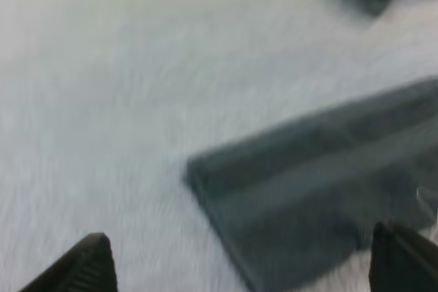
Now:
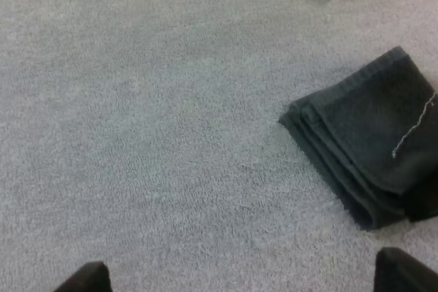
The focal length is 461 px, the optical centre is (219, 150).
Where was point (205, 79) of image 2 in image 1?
[251, 108]
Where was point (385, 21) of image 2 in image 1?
[433, 41]
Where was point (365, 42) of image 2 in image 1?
[414, 64]
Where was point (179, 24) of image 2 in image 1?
[223, 55]
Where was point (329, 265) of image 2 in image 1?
out of view
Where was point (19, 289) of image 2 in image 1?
out of view
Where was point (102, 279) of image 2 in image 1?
on the gripper
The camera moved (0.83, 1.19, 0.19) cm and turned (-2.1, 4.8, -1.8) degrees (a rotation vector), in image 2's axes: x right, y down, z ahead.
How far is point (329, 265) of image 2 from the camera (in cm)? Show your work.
Same point in image 1: out of view, so can't triangulate
Estimated depth ≈ 35.2 cm
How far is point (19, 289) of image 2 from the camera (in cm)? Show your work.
Same point in image 1: out of view, so can't triangulate
Estimated depth ≈ 32.7 cm
